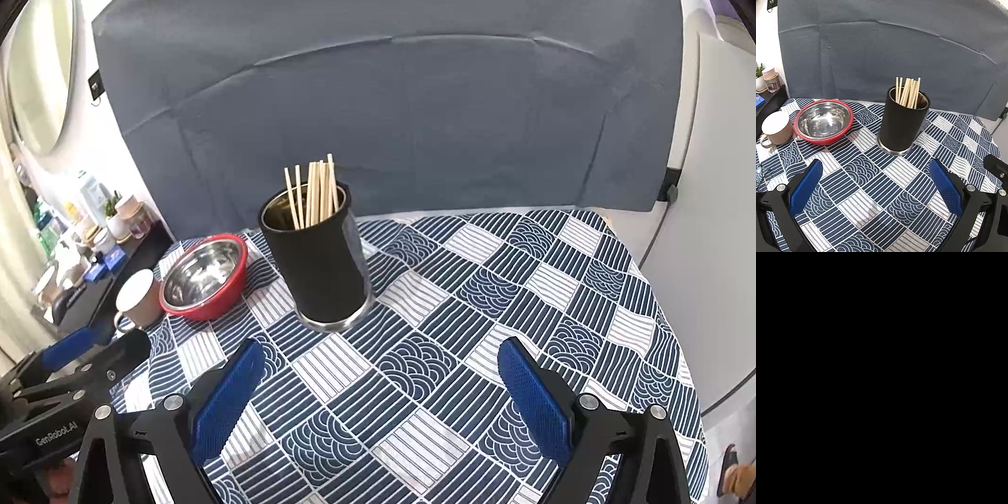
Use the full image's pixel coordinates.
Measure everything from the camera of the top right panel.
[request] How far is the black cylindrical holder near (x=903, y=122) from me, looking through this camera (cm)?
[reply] It's 30.0 centimetres away.
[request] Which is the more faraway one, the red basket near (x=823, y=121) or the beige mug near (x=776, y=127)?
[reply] The red basket is the farther one.
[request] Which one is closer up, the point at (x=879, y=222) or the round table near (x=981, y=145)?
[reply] The point at (x=879, y=222), by the look of it.
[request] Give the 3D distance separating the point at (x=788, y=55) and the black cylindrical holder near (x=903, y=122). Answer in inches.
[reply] That's roughly 19.2 inches.
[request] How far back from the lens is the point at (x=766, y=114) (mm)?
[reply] It's about 354 millimetres away.
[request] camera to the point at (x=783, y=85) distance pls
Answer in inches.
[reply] Around 17.5 inches.
